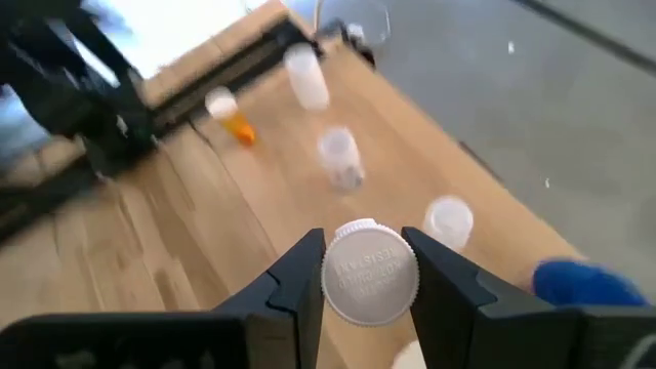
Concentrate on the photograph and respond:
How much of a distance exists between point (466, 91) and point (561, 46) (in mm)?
490

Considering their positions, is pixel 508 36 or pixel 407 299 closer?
pixel 407 299

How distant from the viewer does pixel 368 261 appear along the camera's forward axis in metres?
0.09

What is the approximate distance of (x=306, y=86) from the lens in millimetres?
332

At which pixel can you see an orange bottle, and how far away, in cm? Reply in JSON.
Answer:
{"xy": [231, 116], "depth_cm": 31.9}

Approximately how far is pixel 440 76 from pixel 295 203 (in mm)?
1477

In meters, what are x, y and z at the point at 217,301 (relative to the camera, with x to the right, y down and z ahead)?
(-0.157, 0.158, 0.445)

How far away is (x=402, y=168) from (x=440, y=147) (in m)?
0.04

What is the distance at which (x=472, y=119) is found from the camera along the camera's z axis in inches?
57.24

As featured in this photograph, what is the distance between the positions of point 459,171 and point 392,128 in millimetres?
79

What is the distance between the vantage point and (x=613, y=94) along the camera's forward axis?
136.5 cm

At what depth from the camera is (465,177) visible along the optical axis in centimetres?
29.9

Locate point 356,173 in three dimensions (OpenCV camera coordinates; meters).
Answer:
(0.019, -0.010, 0.298)

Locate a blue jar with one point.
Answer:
[584,282]

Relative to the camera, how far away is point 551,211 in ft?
4.01

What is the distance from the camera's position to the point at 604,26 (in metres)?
1.52

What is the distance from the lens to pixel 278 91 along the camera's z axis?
0.38 m

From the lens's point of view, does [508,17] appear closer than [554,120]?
No

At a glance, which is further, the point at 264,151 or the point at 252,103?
the point at 252,103
